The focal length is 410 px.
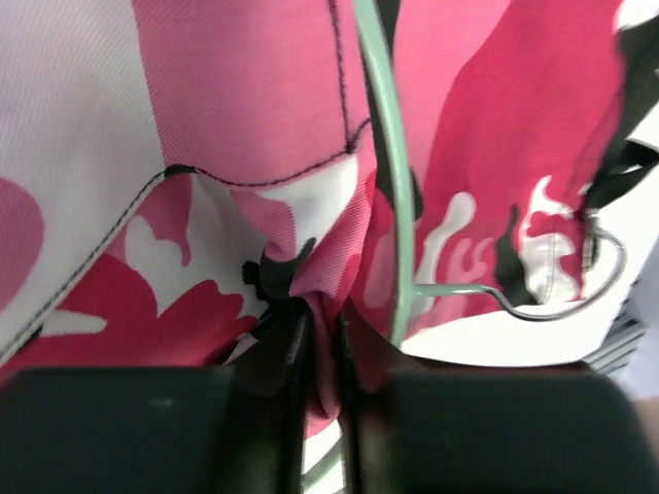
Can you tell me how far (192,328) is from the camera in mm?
137

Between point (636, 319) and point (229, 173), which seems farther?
point (636, 319)

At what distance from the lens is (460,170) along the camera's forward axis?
177mm

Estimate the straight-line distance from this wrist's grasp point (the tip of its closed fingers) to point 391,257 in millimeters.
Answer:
47

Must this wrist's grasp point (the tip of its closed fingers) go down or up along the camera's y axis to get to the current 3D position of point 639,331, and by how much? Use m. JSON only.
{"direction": "down", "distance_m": 0.092}

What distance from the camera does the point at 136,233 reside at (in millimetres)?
114

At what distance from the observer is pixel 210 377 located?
41mm

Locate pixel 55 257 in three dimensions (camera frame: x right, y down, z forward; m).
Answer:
(-0.072, 0.002, 0.104)

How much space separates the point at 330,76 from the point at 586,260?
0.714 feet

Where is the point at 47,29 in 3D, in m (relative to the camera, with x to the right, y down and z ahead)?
(-0.058, -0.045, 0.082)

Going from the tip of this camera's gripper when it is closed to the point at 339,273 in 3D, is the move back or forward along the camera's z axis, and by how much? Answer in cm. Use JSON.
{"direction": "back", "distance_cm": 3.4}

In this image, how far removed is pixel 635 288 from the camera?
510 mm

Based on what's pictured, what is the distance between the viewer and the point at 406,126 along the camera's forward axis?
14.7 centimetres

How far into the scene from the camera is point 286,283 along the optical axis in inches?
4.92

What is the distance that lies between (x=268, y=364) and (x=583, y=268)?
23.0 cm

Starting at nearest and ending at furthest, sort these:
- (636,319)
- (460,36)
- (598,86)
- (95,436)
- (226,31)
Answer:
(95,436) < (226,31) < (460,36) < (598,86) < (636,319)

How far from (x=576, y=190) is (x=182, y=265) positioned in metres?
0.211

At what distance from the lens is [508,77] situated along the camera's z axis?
161mm

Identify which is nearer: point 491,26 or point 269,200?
point 269,200

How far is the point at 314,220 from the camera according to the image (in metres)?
0.108

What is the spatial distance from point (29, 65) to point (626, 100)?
239 millimetres

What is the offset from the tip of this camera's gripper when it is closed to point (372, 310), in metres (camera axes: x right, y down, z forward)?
(0.024, 0.012, 0.049)

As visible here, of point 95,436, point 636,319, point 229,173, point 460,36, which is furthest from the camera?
point 636,319

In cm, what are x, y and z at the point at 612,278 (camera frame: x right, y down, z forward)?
(28.2, 2.9, 40.0)

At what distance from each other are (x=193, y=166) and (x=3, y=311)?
6.1cm
